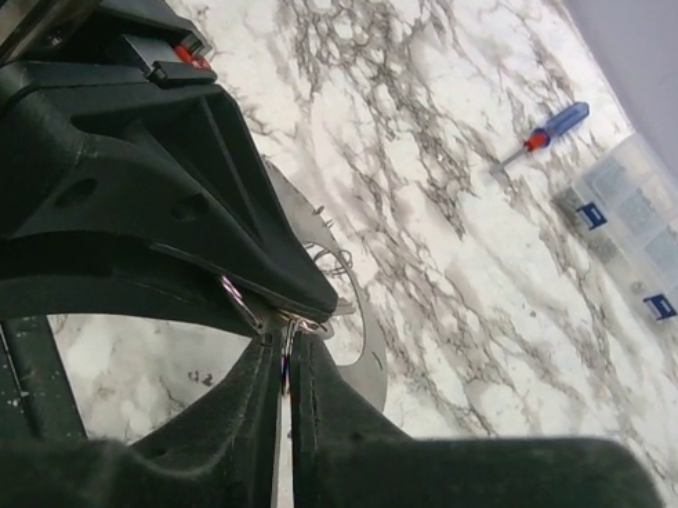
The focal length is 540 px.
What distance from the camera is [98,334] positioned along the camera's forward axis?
39.3 cm

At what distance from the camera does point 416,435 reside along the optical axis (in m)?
0.458

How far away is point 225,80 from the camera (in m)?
0.511

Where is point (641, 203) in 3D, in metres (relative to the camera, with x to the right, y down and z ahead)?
(0.339, -0.056, 0.622)

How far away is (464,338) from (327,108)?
261 millimetres

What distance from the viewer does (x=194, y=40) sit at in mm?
150

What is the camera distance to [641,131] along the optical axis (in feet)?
2.343

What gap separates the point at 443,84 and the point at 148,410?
1.502ft

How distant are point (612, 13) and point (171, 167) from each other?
0.763m

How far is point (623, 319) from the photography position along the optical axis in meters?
0.591

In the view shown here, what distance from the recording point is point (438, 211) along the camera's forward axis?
21.63 inches

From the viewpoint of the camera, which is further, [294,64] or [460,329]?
[294,64]

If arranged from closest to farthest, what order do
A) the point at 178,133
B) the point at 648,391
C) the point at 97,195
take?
the point at 97,195
the point at 178,133
the point at 648,391

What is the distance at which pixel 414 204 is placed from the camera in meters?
0.542

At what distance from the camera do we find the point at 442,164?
57.2cm

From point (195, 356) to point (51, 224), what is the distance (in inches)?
13.42

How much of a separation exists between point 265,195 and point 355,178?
14.46 inches

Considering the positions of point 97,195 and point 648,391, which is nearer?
point 97,195

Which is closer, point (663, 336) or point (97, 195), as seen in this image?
point (97, 195)

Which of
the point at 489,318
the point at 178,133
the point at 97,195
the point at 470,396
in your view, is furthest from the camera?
the point at 489,318

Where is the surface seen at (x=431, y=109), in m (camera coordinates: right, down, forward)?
(0.099, -0.155, 0.595)

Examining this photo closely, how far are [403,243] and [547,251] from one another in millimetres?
172

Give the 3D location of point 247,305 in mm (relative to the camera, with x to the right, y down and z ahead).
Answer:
(-27, 15, 158)
